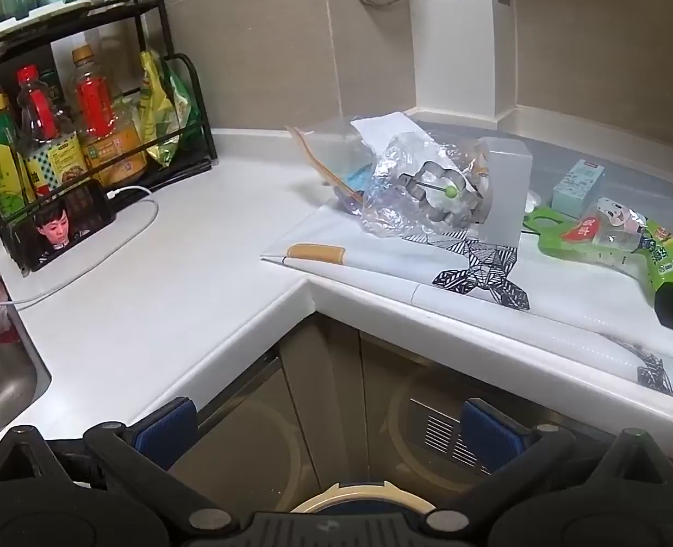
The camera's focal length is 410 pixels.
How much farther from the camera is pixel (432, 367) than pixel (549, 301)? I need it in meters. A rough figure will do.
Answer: 0.08 m
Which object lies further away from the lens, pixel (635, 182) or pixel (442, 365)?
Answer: Pixel (635, 182)
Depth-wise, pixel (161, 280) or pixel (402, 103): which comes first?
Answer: Pixel (161, 280)
